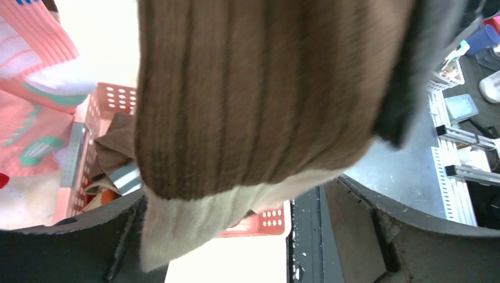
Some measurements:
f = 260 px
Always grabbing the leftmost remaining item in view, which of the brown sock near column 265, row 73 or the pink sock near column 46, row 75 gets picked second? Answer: the brown sock
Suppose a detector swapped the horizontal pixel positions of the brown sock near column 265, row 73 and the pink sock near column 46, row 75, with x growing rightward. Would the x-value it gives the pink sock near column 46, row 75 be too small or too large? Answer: too large
